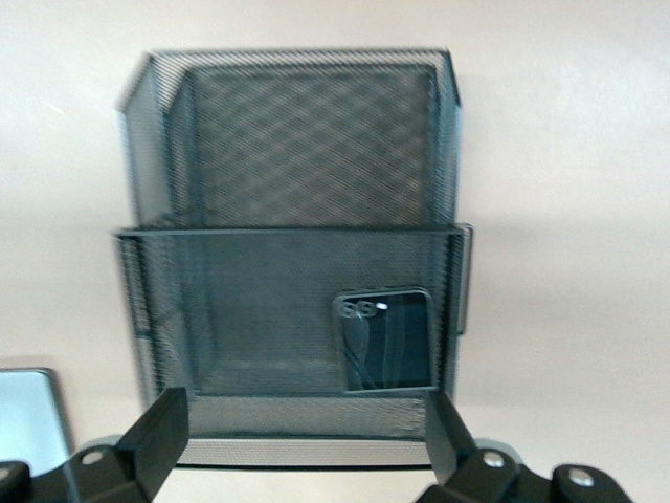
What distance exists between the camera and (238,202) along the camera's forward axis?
0.429 m

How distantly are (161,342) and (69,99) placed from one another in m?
0.268

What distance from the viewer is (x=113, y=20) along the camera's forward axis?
38.7 centimetres

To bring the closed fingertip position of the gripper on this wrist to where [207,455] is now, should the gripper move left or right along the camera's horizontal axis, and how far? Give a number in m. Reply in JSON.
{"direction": "left", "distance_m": 0.099}

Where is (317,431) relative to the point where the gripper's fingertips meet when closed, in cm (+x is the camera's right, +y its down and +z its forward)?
(-0.7, 10.0, 19.9)

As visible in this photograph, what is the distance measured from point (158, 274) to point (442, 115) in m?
0.274

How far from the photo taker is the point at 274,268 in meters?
0.440

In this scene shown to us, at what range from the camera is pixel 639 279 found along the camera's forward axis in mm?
440

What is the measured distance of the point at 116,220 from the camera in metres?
0.437

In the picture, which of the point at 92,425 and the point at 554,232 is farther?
the point at 92,425

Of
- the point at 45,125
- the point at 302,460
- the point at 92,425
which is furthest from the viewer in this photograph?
the point at 92,425

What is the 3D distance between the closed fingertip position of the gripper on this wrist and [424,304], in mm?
161

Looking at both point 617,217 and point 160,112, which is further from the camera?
point 617,217

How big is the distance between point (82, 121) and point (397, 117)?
321 millimetres

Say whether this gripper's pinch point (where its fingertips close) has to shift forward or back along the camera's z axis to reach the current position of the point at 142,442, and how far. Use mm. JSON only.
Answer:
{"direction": "back", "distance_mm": 49}

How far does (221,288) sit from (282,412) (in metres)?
0.149

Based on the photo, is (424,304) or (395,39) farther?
(395,39)

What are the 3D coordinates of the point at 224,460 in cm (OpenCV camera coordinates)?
(-9.4, 17.2, 33.4)

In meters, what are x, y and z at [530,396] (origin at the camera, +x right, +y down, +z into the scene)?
(0.230, 0.171, 0.480)

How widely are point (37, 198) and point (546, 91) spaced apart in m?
0.540

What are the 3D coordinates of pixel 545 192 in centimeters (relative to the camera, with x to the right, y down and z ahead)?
(21.7, -6.3, 41.9)

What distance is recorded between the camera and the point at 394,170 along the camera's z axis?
0.416m

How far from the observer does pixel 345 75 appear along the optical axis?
0.393 m

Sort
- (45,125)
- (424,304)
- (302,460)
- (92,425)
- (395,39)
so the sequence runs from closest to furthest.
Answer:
(424,304) < (302,460) < (395,39) < (45,125) < (92,425)

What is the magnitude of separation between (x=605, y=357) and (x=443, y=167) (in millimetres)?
320

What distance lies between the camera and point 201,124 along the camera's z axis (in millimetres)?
406

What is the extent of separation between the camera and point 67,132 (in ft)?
1.359
